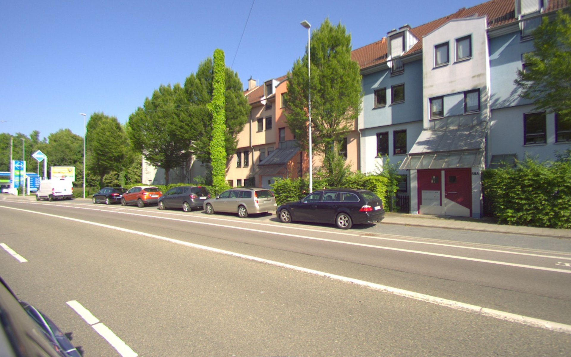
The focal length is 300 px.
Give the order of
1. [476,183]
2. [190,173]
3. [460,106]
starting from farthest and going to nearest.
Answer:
1. [190,173]
2. [460,106]
3. [476,183]

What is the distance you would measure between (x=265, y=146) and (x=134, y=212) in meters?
11.9

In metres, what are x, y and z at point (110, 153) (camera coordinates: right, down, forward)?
(-18.70, -2.52, 32.55)

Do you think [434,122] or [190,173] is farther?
[190,173]

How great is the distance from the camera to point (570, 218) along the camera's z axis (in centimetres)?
973

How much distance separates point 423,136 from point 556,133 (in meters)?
5.37

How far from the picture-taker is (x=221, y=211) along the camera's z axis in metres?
16.1

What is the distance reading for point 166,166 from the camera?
2813 centimetres

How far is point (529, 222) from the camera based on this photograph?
10.6m

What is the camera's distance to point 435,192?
555 inches

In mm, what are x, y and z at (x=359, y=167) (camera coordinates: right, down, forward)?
(5322, -694, 20041)

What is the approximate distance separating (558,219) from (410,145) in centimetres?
855

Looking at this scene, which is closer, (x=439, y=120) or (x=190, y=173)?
(x=439, y=120)

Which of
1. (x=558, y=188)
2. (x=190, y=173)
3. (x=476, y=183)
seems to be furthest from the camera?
(x=190, y=173)

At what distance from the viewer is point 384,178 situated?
1581 centimetres

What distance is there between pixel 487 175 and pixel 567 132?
4055 mm

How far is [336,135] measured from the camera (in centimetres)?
1720

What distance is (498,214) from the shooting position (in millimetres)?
11102

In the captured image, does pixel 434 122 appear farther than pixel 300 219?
Yes

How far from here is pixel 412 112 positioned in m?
17.4

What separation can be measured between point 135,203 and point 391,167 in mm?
18715

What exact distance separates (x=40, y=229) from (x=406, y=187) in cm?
1770

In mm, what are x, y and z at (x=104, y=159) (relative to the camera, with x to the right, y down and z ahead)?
(-19784, -2023, 33180)
